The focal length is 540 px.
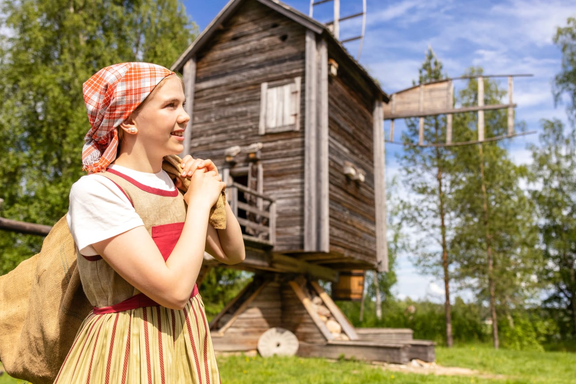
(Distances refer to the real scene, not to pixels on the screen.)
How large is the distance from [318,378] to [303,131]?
533 centimetres

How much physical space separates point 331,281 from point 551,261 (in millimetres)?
13180

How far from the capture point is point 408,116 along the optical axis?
15.5 m

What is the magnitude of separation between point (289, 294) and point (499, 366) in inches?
190

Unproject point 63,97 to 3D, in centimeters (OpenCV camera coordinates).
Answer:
(-730, -307, 1757)

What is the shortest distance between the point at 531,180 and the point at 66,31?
18729 mm

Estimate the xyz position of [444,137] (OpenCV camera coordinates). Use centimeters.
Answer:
(596, -208, 2070)

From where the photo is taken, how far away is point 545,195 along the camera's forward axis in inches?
941

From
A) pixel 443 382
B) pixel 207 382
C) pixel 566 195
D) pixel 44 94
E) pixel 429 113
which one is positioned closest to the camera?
pixel 207 382

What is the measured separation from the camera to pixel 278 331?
12.5 metres

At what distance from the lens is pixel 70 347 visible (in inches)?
75.8

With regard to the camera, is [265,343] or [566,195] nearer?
[265,343]

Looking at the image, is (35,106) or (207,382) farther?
(35,106)

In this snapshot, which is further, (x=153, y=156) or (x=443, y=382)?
(x=443, y=382)

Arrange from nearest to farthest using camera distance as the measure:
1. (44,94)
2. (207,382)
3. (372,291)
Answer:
(207,382)
(44,94)
(372,291)

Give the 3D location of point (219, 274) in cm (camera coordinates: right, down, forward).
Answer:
(-261, 315, 2100)

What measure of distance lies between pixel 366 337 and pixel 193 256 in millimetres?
12364

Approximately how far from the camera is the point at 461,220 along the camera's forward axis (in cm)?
2042

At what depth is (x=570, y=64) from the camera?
2268cm

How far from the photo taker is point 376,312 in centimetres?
3091

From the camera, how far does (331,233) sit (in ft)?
38.8

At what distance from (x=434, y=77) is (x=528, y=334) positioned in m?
10.4

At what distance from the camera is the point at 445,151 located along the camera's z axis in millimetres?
20753
